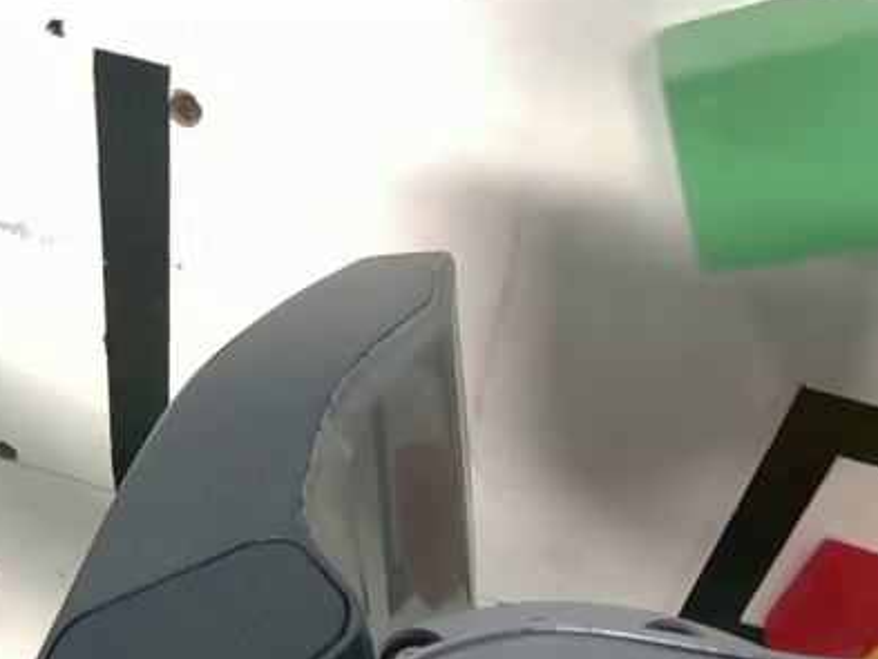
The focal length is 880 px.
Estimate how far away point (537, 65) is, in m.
0.193
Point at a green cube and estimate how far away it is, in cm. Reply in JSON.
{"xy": [789, 90], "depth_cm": 14.8}
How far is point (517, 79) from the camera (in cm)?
19.5
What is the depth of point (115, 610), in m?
0.071
